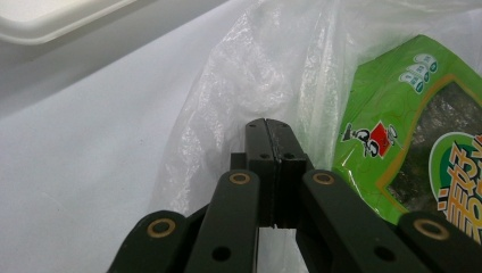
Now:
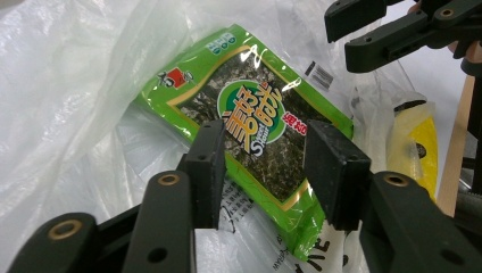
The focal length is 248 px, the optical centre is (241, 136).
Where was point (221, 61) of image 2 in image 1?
[424, 103]
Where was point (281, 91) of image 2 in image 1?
out of view
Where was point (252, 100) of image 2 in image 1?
[470, 167]
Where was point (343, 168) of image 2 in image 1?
on the gripper
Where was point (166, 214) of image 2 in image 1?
on the gripper
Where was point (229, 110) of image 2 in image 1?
[445, 188]
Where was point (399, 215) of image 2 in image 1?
on the gripper
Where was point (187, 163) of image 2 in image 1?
on the gripper
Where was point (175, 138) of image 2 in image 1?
hidden
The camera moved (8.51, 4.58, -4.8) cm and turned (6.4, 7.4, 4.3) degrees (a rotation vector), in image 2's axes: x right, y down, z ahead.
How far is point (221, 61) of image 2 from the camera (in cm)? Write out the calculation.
Same point in image 1: (424, 103)
Lens distortion: small
With the camera's turn undone = (424, 103) rotated by (-6.4, -7.4, -4.3) degrees = (375, 121)
Shift in x = 375 - 221 = 154 px
Pixels from centre = 375 - 241 = 134 px
Depth = (focal length × move right - pixels from centre × move ahead) / shift = (248 × 8.51 - 134 × (-4.8)) / 154 = (2110.48 - (-643.2)) / 154 = 2753.68 / 154 = 17.9 cm
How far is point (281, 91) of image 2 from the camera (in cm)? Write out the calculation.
Same point in image 1: out of view, so can't triangulate
Depth by eye ≈ 18.7 cm
